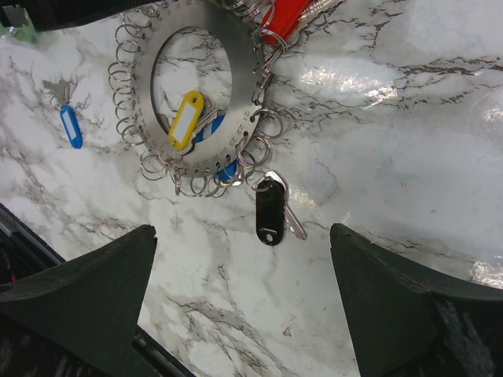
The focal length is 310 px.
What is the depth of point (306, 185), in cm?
20.5
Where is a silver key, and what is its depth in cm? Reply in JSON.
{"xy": [297, 228], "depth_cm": 21.4}
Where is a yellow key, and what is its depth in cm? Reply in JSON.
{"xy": [192, 104], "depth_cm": 23.3}
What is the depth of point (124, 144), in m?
0.296
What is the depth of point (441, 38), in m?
0.154
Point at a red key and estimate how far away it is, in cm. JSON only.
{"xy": [288, 11], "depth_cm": 18.5}
